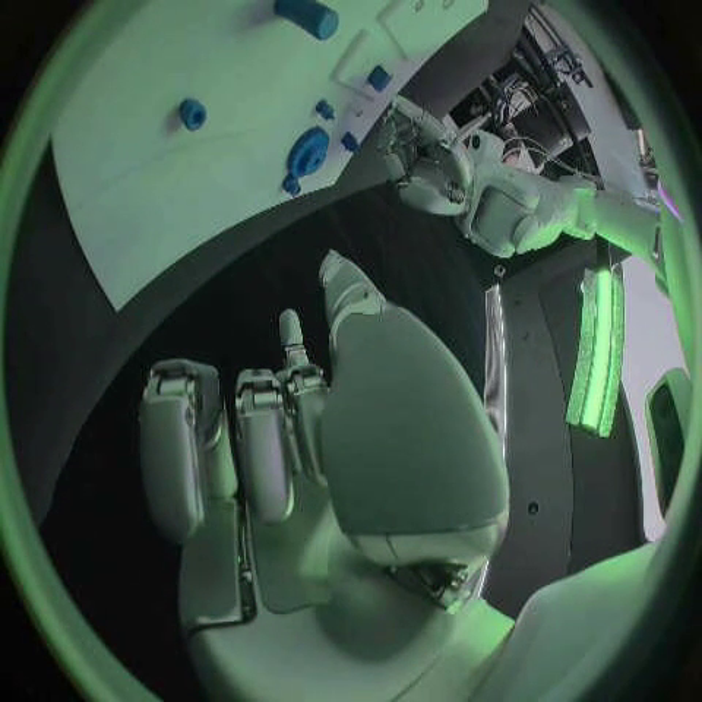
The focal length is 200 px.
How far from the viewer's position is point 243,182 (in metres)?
0.164

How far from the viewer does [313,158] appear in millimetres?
200

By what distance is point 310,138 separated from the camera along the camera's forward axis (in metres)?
0.175

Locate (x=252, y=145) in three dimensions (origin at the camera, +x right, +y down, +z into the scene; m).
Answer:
(-0.088, -0.153, 0.134)

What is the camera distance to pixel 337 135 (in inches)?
8.63

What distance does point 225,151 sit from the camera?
11.6 cm

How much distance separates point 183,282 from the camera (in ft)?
0.678

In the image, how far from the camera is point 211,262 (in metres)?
0.239

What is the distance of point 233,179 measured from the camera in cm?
14.9

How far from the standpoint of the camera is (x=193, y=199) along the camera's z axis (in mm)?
125
